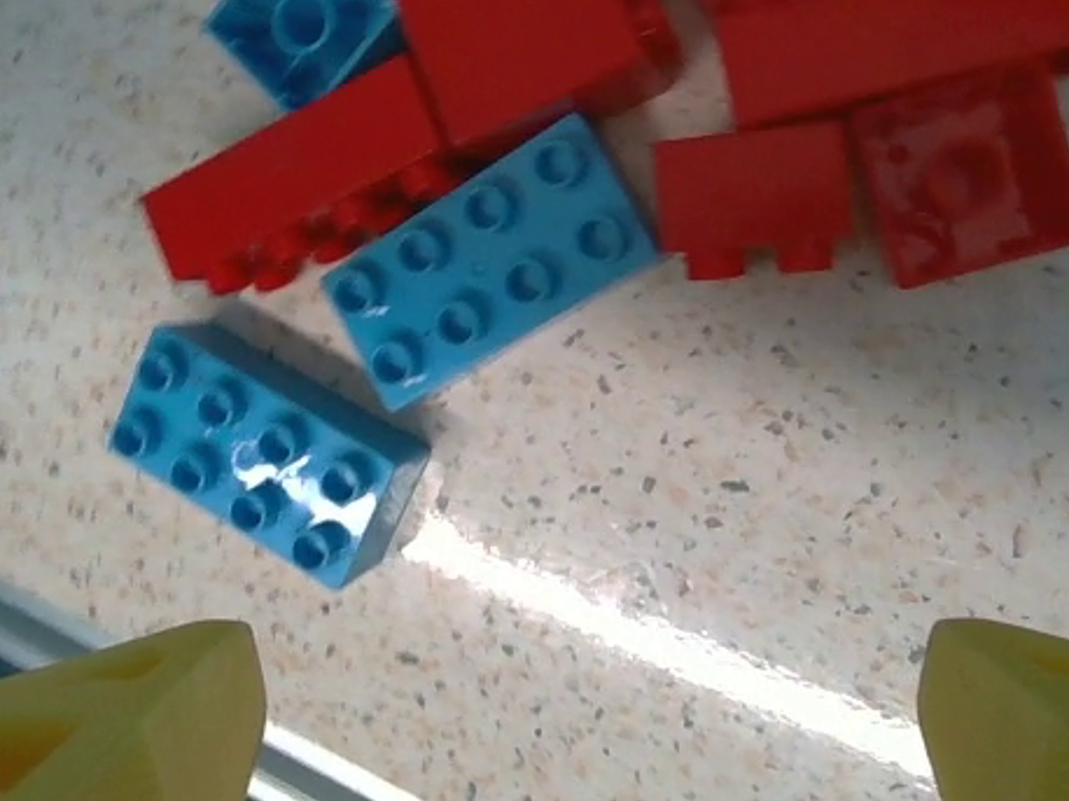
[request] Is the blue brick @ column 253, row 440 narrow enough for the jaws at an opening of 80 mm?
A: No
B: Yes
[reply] B
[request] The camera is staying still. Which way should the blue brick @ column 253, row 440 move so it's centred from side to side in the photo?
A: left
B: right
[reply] B
